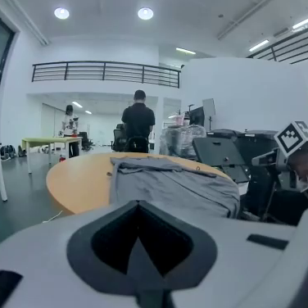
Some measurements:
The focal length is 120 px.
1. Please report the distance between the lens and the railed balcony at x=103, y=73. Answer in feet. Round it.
12
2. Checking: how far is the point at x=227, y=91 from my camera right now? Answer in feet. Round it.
8
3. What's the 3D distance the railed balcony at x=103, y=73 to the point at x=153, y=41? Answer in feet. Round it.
8
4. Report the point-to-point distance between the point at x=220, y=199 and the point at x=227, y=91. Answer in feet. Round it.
10
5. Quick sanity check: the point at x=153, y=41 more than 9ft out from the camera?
yes
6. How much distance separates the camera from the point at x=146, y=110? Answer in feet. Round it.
5
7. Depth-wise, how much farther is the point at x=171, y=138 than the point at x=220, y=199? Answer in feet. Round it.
4
